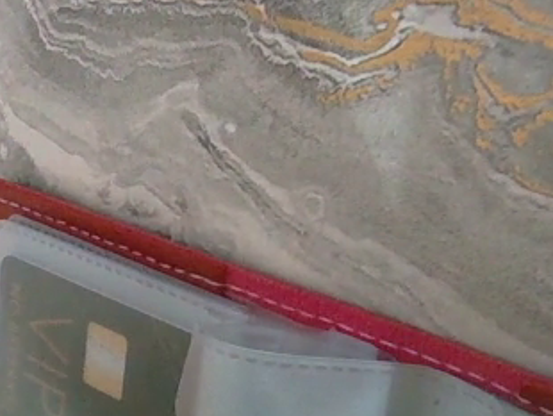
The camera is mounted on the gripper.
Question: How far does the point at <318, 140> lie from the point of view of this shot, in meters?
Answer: Around 0.095 m.

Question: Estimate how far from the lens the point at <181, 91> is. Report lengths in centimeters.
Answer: Its depth is about 10.6 cm.

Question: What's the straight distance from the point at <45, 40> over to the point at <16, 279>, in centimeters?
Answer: Just about 4.2 cm.

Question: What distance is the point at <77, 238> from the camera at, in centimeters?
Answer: About 11.8 cm.

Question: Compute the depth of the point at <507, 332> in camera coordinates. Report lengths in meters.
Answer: Estimated at 0.083 m.

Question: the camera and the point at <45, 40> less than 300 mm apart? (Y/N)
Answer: Y

